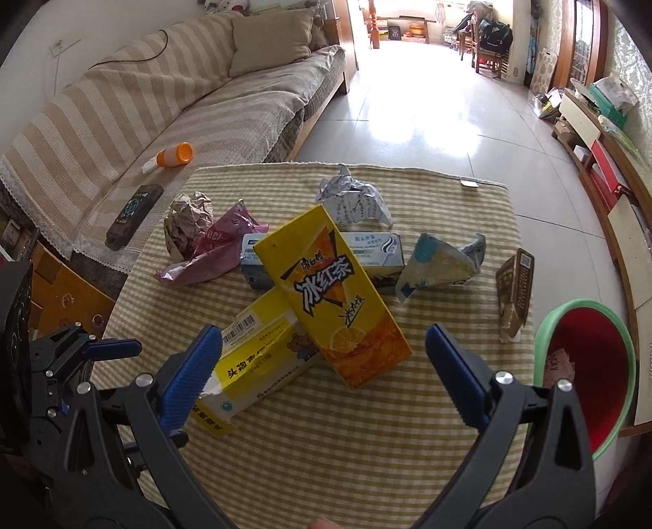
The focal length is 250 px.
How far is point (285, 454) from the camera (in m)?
0.166
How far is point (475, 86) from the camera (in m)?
1.515
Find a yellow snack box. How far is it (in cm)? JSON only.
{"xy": [336, 302], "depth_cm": 16.8}
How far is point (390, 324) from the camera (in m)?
0.170
